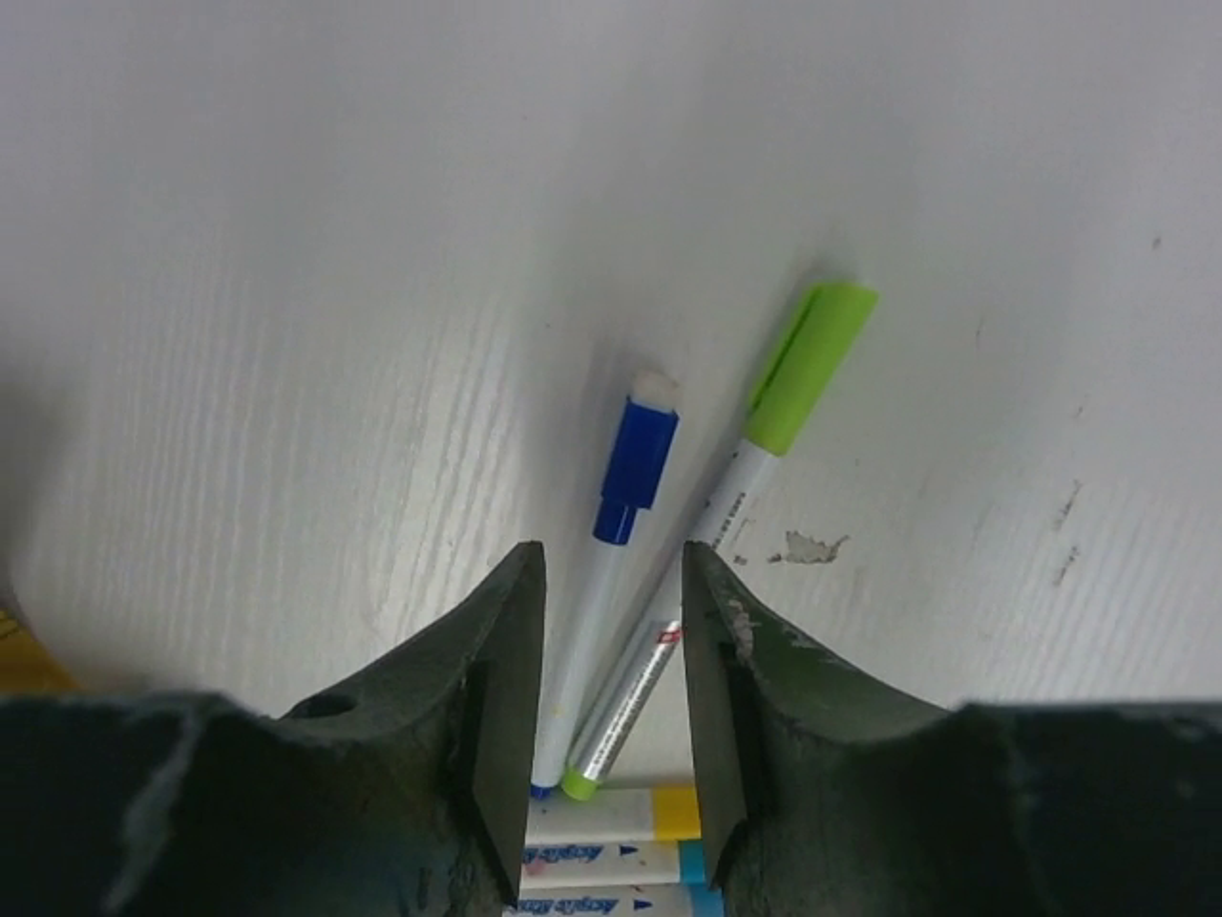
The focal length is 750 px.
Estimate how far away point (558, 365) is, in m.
0.171
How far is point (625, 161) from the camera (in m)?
0.162
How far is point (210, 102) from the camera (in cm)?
15.6
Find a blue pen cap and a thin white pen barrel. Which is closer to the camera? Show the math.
Blue pen cap: pixel (652, 421), depth: about 16.4 cm
Thin white pen barrel: pixel (575, 660), depth: about 18.5 cm
Depths: 16.4 < 18.5
Closer: blue pen cap
